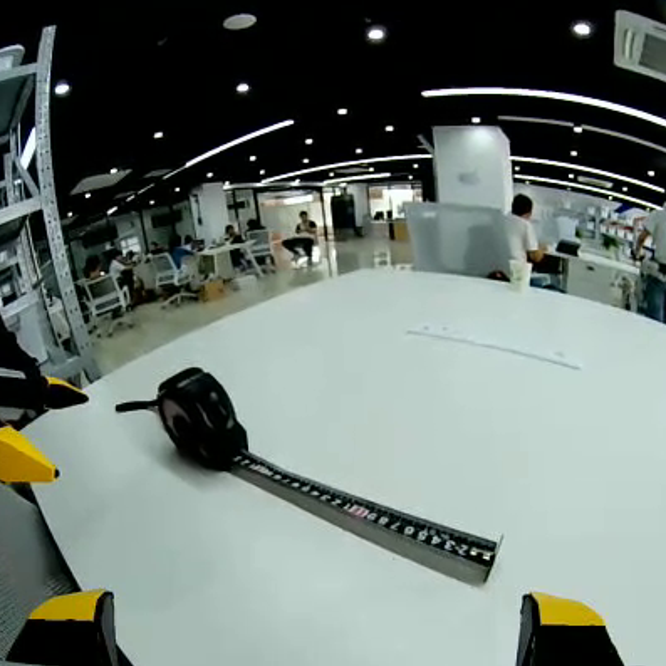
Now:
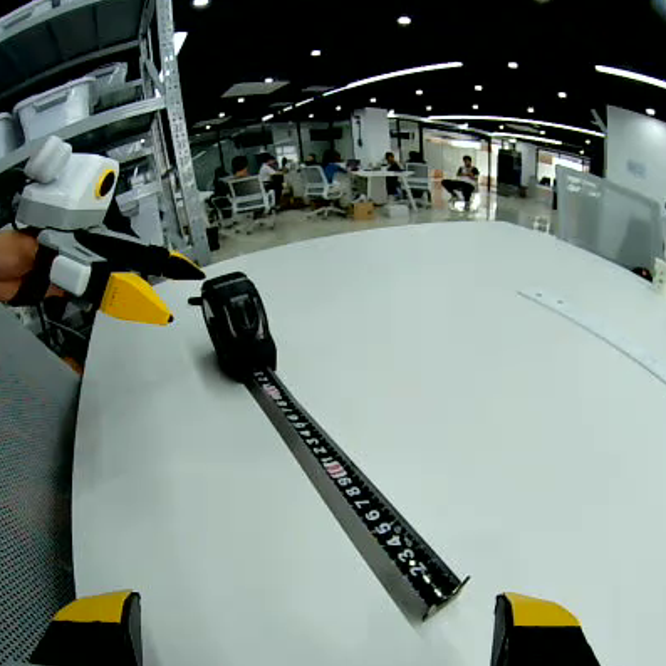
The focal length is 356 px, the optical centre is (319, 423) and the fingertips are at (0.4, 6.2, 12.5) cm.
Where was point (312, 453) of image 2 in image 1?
[331, 507]
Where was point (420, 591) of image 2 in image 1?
[477, 562]
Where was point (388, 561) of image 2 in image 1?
[437, 554]
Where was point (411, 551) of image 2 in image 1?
[451, 540]
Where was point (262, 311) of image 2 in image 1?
[228, 400]
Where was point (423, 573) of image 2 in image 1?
[469, 550]
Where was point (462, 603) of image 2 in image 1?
[500, 560]
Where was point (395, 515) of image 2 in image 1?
[425, 523]
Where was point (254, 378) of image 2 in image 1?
[235, 463]
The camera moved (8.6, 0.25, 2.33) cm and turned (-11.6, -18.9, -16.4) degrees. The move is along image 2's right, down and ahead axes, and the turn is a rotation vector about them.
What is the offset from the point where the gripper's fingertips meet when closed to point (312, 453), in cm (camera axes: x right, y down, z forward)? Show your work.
Match in image 1: (331, 507)
Lens distortion: small
Corrected for the turn = (331, 507) rotated by (11.6, 18.9, 16.4) degrees = (436, 454)
Parallax in x = 436 − 312 = 124 px
Pixels from centre = 436 − 319 = 117 px
Depth = (focal length × move right − pixels from centre × move ahead) / parallax = (356 × 8.6 − 117 × 2.33) / 124 = (3061.6 − 272.61) / 124 = 2788.99 / 124 = 22.5 cm
Right of the camera = (x − centre x) × depth / focal length = (312 − 319) × 22.5 / 356 = -0.4 cm
Down from the camera = (y − centre y) × depth / focal length = (453 − 423) × 22.5 / 356 = 1.9 cm
From the fingertips = (right, down, depth) − fingertips = (-0.4, 1.9, 22.5) − (0.4, 6.2, 12.5) = (-0.8, -4.3, 10.0) cm
Would closing now pinch that exact spot? no
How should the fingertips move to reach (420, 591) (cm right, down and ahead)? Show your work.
Match in image 1: (477, 562)
Lens distortion: large, but it mostly cancels out here
Corrected for the turn = (477, 562) rotated by (11.6, 18.9, 16.4) degrees = (580, 565)
Parallax in x = 580 − 420 = 160 px
Pixels from centre = 580 − 319 = 261 px
Depth = (focal length × move right − pixels from centre × move ahead) / parallax = (356 × 8.6 − 261 × 2.33) / 160 = (3061.6 − 608.13) / 160 = 2453.47 / 160 = 15.3 cm
Right of the camera ≈ 4.9 cm
Down from the camera ≈ 8.1 cm
From the fingertips = (right, down, depth) − fingertips = (4.9, 8.1, 15.3) − (0.4, 6.2, 12.5) = (4.5, 1.9, 2.8) cm
Would closing now pinch that exact spot? no
